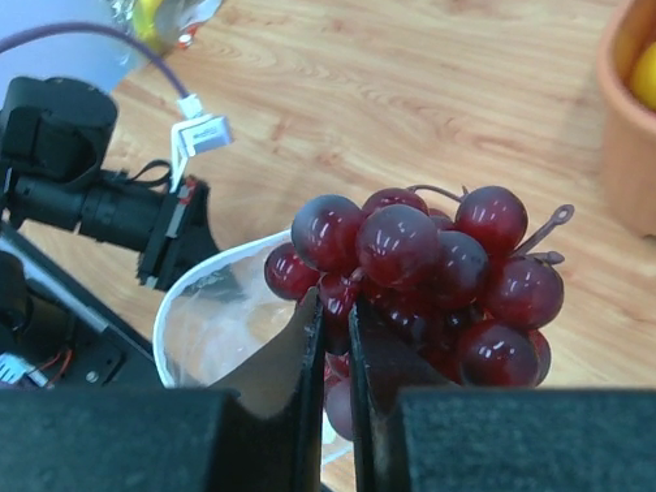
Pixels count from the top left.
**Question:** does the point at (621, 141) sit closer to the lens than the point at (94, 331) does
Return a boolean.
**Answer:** true

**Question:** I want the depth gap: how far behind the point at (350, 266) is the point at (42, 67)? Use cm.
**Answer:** 59.5cm

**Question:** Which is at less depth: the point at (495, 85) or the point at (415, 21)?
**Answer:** the point at (495, 85)

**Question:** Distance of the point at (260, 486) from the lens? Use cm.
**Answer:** 4.7cm

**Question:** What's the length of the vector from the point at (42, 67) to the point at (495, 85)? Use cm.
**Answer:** 63.1cm

